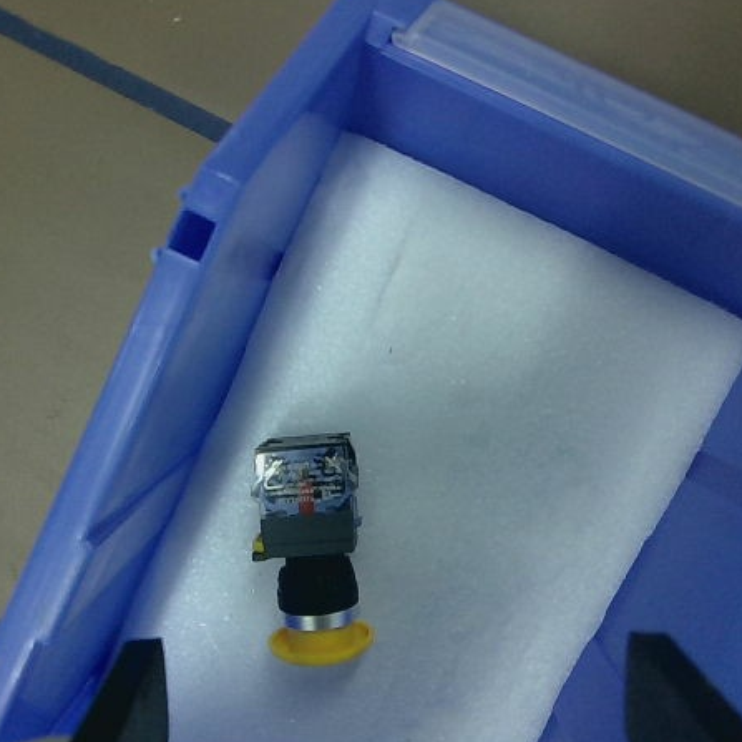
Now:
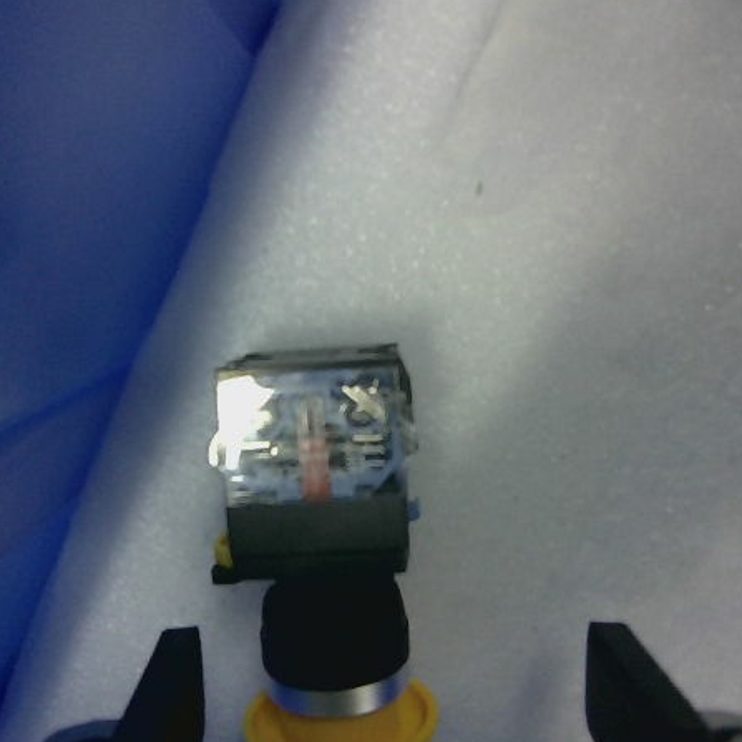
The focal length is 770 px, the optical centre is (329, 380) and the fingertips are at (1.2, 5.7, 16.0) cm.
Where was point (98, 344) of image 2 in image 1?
[190, 438]
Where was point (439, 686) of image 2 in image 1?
[379, 627]
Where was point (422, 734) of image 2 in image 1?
[365, 642]
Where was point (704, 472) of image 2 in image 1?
[521, 501]
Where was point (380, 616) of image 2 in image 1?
[341, 575]
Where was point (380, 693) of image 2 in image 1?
[343, 617]
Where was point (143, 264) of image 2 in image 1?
[214, 395]
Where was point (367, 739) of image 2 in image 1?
[335, 643]
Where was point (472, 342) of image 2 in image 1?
[390, 431]
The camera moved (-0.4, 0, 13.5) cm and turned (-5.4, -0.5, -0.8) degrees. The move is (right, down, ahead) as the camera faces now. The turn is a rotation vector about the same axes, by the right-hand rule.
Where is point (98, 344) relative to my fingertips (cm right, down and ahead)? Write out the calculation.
Same point in image 1: (190, 438)
Lens distortion: small
Corrected for the turn = (190, 438) rotated by (5.4, 0.5, 0.8) degrees = (197, 363)
Shift in x = 197 - 98 = 99 px
Pixels from centre = 197 - 329 = -132 px
Depth = (focal length × move right - pixels from centre × move ahead) / shift = (770 × (-0.4) - (-132) × 13.5) / 99 = (-308 - (-1782)) / 99 = 1474 / 99 = 14.9 cm
Right of the camera = (x - centre x) × depth / focal length = (98 - 329) × 14.9 / 770 = -4.5 cm
Down from the camera = (y - centre y) × depth / focal length = (344 - 380) × 14.9 / 770 = -0.7 cm
Offset = (right, down, depth) - fingertips = (-4.5, -0.7, 14.9) - (1.2, 5.7, 16.0) = (-5.7, -6.4, -1.1) cm
Is that point where the fingertips would close? no
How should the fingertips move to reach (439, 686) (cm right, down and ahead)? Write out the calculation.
Same point in image 1: (379, 627)
Lens distortion: small
Corrected for the turn = (379, 627) rotated by (5.4, 0.5, 0.8) degrees = (382, 550)
Shift in y = 550 - 686 = -136 px
Pixels from centre = 550 - 380 = 170 px
Depth = (focal length × move down - pixels from centre × move ahead) / shift = (770 × 0 - 170 × 13.5) / (-136) = (0 - 2295) / (-136) = -2295 / (-136) = 16.9 cm
Right of the camera = (x - centre x) × depth / focal length = (439 - 329) × 16.9 / 770 = 2.4 cm
Down from the camera = (y - centre y) × depth / focal length = (686 - 380) × 16.9 / 770 = 6.7 cm
Offset = (right, down, depth) - fingertips = (2.4, 6.7, 16.9) - (1.2, 5.7, 16.0) = (1.2, 1.0, 0.9) cm
Is that point where the fingertips would close? maybe
